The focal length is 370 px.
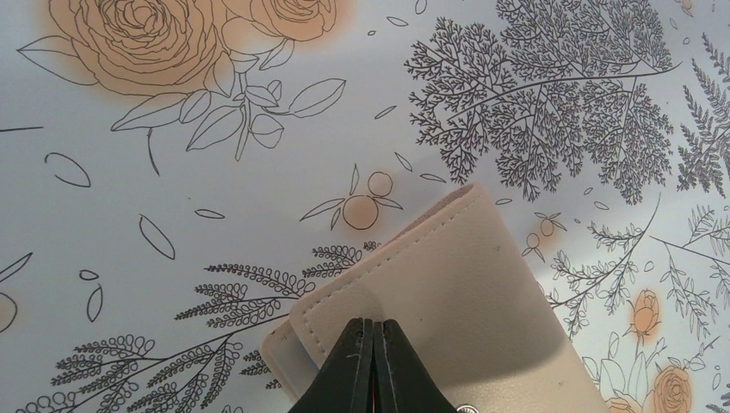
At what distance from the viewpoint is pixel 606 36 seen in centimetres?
16.6

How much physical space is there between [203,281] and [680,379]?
0.20 m

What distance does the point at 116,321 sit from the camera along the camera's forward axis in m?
0.09

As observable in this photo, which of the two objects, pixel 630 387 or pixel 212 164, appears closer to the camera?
pixel 212 164

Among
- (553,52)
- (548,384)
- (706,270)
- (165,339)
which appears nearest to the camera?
(165,339)

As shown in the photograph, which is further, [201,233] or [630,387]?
[630,387]

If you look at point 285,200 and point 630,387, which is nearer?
point 285,200

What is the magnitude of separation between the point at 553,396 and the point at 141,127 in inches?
5.52

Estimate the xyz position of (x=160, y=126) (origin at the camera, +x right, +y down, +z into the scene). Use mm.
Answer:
(-53, -20, 95)

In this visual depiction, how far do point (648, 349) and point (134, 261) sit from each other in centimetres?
19.8

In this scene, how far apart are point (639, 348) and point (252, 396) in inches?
6.24

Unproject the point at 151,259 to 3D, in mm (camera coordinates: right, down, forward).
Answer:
(-53, 13, 92)

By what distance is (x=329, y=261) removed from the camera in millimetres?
109

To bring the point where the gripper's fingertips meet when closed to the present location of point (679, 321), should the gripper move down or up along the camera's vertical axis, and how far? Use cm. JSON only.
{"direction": "down", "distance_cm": 1.9}

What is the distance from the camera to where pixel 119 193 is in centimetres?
9.0

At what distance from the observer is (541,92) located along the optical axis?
0.484 feet

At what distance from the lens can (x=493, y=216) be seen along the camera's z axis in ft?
0.37

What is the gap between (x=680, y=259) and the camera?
173 mm

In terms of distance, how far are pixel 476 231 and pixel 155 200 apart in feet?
0.29

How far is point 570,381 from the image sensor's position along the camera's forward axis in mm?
116

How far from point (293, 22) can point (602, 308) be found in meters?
0.16

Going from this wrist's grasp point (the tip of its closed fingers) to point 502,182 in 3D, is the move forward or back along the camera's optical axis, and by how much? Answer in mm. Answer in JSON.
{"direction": "forward", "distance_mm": 41}

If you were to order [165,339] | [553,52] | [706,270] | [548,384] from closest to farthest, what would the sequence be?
[165,339]
[548,384]
[553,52]
[706,270]

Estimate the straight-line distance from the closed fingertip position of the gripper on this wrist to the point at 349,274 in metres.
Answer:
0.02

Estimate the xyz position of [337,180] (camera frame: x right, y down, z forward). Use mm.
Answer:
(-9, -8, 112)

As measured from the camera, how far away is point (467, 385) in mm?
104

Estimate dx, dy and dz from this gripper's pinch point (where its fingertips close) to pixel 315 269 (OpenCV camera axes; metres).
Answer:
(-0.017, -0.016, 0.012)
